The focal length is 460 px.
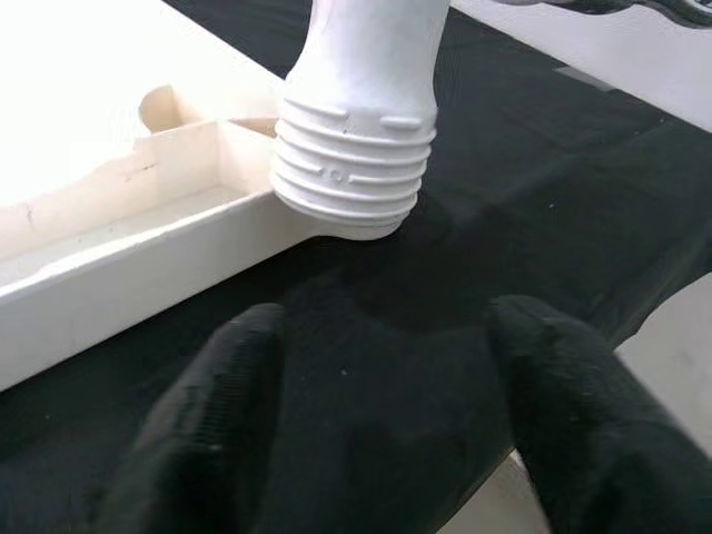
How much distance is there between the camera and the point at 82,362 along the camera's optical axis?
0.157 metres

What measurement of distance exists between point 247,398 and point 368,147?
9.8 centimetres

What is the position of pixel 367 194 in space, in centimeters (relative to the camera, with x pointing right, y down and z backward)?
(0.2, -2.6, -15.3)

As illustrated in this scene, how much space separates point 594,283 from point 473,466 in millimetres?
134

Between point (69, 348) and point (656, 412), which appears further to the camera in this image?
point (69, 348)

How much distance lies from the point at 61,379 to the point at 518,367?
5.86 inches

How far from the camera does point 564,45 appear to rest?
51.2cm

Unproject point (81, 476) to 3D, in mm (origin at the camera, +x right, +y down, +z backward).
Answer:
(-85, 63, -138)

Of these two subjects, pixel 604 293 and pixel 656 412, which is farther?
pixel 604 293

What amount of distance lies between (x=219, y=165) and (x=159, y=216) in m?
0.040

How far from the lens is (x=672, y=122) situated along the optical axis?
0.455m

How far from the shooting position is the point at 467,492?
172 millimetres

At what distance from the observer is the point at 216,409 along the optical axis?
2.52 inches

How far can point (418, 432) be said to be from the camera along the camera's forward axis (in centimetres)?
17.0

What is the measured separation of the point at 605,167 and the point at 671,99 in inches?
7.39

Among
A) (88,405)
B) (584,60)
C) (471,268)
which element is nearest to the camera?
(88,405)

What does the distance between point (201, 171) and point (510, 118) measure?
0.269 m

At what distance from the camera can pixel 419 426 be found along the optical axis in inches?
6.74

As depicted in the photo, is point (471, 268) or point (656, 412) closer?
point (656, 412)

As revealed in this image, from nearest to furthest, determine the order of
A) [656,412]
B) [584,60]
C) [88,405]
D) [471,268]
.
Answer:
[656,412] < [88,405] < [471,268] < [584,60]

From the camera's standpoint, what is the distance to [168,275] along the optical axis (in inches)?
6.93

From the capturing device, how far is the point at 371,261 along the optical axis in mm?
220

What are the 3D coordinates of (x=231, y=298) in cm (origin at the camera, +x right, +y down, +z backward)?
(-5.4, 1.1, -19.0)
